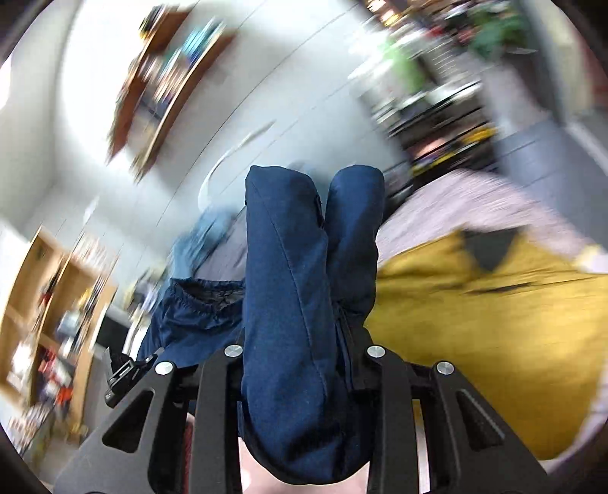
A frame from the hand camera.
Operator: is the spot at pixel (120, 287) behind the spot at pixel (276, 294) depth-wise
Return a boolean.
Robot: True
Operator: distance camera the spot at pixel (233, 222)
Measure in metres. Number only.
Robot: 1.67
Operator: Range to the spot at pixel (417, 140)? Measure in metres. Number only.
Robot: 0.61
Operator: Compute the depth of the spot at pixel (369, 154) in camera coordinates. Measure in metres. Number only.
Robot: 1.28
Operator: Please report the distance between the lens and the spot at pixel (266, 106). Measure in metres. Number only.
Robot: 1.11
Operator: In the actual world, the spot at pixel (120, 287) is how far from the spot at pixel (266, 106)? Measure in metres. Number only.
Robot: 2.46
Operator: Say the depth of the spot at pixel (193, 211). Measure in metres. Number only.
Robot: 1.83
